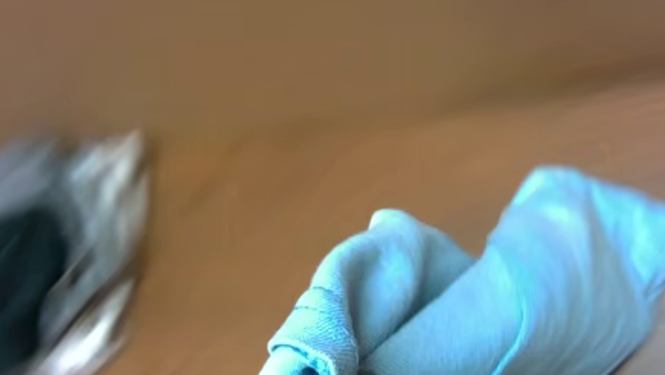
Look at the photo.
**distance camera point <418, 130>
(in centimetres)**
43.1 cm

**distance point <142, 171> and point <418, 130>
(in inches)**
13.9 in

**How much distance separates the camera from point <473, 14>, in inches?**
11.9 in

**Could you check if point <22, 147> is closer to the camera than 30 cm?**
no

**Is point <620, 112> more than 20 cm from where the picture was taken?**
yes

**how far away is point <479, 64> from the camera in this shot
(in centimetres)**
34.5 cm

